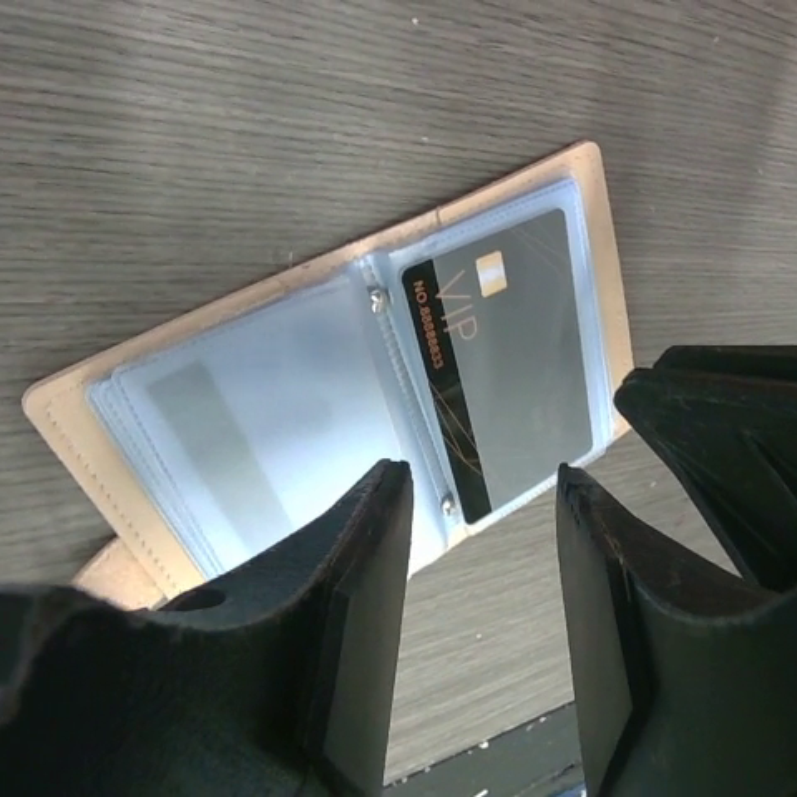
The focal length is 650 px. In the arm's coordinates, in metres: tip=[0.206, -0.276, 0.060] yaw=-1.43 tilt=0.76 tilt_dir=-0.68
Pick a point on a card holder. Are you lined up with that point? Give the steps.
Card holder: pixel (63, 415)
Where the gripper would land if lowered straight down: (400, 424)
Error right in the image ~ -0.076 m
Error up in the image ~ 0.019 m
Image right, in the arm's axes = (cos(yaw), sin(yaw)) = (cos(-1.43), sin(-1.43)) = (0.140, -0.990)
Image up, in the arm's axes = (-sin(yaw), cos(yaw)) = (0.990, 0.140)
Move = error right * image right + error up * image up = -0.076 * (0.140, -0.990) + 0.019 * (0.990, 0.140) = (0.008, 0.078) m
Target = tip + move = (0.206, -0.276) + (0.008, 0.078) = (0.214, -0.198) m
Length of the move = sqrt(0.008**2 + 0.078**2) = 0.078 m
Lined up (within 0.02 m)? 0.078 >= 0.02, so no
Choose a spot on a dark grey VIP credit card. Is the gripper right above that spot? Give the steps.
Dark grey VIP credit card: pixel (512, 357)
Where the gripper would land if lowered straight down: (400, 424)
Error right in the image ~ 0.037 m
Error up in the image ~ 0.013 m
Image right, in the arm's axes = (cos(yaw), sin(yaw)) = (cos(-1.43), sin(-1.43)) = (0.140, -0.990)
Image up, in the arm's axes = (-sin(yaw), cos(yaw)) = (0.990, 0.140)
Move = error right * image right + error up * image up = 0.037 * (0.140, -0.990) + 0.013 * (0.990, 0.140) = (0.018, -0.035) m
Target = tip + move = (0.206, -0.276) + (0.018, -0.035) = (0.224, -0.311) m
Length of the move = sqrt(0.018**2 + (-0.035)**2) = 0.039 m
Lined up (within 0.02 m)? 0.039 >= 0.02, so no
